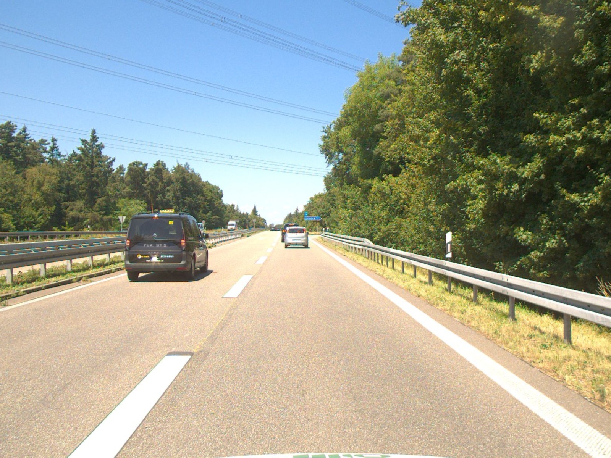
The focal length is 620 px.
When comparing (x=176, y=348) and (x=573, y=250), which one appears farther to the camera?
(x=573, y=250)

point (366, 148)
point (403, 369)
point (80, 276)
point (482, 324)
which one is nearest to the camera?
point (403, 369)

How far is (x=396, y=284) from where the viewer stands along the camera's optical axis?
17.3 m

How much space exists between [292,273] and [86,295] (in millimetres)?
9003

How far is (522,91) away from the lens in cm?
1306

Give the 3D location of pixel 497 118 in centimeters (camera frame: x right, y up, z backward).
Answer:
(453, 249, -1450)

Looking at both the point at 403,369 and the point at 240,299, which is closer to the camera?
the point at 403,369

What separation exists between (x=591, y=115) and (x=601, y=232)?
6.59 feet

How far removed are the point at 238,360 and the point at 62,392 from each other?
2.05 m

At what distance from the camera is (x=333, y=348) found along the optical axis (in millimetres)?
8069

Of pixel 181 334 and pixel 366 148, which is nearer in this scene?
pixel 181 334

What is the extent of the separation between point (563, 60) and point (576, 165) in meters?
1.77

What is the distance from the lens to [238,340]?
28.0ft

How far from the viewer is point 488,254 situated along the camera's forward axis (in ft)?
44.5

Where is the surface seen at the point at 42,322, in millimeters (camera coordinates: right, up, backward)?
(-4322, -1461, -10158)

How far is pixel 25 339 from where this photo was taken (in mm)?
8553

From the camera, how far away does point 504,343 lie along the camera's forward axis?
827cm

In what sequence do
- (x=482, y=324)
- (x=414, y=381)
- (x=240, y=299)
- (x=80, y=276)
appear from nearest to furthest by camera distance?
(x=414, y=381) < (x=482, y=324) < (x=240, y=299) < (x=80, y=276)

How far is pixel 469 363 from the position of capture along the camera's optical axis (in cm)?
713

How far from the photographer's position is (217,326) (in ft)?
32.0

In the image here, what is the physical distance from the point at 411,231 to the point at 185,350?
23.8 m

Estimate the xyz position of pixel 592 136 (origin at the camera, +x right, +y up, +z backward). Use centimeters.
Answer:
(470, 144, -1007)

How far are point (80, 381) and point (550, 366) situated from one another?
504 centimetres
